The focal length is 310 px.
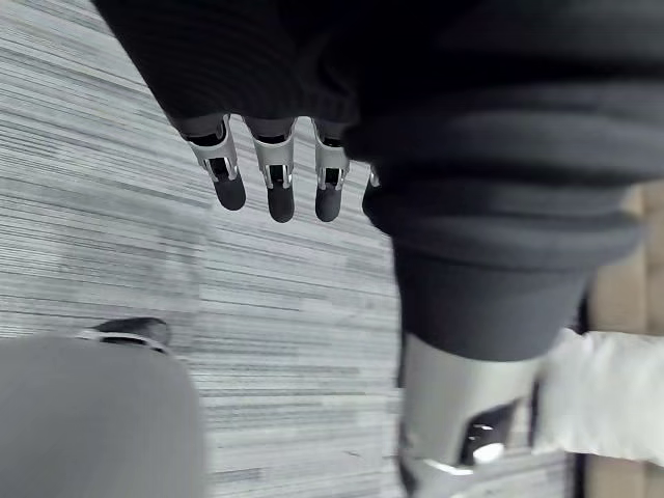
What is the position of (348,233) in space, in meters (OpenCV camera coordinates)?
(0.017, -0.062, 0.786)

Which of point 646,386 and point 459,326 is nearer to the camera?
point 459,326

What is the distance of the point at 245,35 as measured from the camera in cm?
6.2

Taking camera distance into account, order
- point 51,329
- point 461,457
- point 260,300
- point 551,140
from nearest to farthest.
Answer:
point 551,140 → point 461,457 → point 51,329 → point 260,300

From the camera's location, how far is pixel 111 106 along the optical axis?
20.93 inches

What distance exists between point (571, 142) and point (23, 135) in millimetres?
686

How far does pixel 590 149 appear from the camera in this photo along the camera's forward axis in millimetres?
51

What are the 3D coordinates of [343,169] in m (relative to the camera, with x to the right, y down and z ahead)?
(0.001, -0.044, 0.155)

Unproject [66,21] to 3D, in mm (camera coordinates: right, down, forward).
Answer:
(-454, -392, 509)

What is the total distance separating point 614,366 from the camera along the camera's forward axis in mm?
900

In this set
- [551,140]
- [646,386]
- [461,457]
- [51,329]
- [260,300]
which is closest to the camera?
[551,140]

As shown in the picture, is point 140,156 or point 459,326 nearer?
point 459,326

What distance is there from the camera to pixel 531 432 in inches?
39.76

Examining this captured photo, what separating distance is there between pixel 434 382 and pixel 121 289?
579mm

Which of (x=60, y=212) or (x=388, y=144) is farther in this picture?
(x=60, y=212)

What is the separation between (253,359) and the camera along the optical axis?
625 millimetres

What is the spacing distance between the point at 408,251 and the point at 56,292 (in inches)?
23.76

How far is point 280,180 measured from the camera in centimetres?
16.3

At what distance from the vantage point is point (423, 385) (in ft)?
0.273

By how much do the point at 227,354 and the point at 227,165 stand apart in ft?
1.732

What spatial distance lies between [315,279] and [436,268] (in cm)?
66.0

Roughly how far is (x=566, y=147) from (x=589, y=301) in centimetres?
135.5

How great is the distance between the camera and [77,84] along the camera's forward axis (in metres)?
0.509
